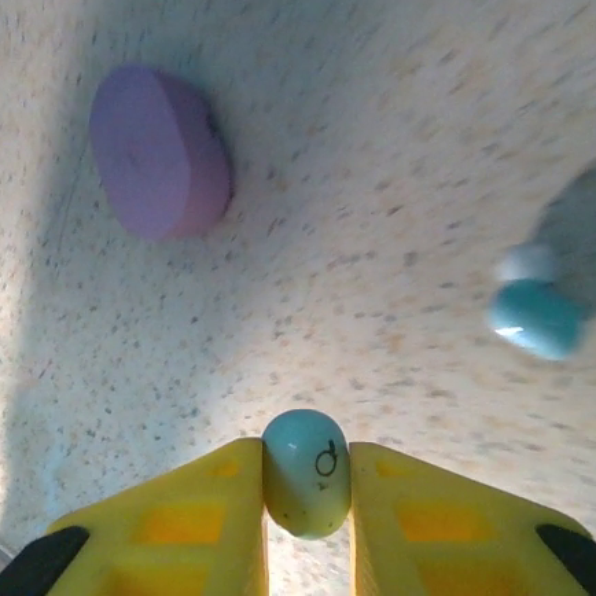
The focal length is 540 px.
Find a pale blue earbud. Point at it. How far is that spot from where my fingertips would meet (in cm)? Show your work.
Where the fingertips would meet: at (309, 471), depth ≈ 9.3 cm
Pale blue earbud: at (306, 466), depth ≈ 8.5 cm
Ahead = object depth - fingertip depth = 8.5 - 9.3 = -0.8 cm
Right of the fingertips ≈ -0.1 cm
Down from the fingertips ≈ -0.4 cm
Total distance = √(ahead² + right² + down²) = √((-0.8)² + (-0.1)² + (-0.4)²) = 0.9 cm
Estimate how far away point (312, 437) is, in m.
0.09
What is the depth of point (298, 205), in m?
0.17
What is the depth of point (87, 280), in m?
0.23
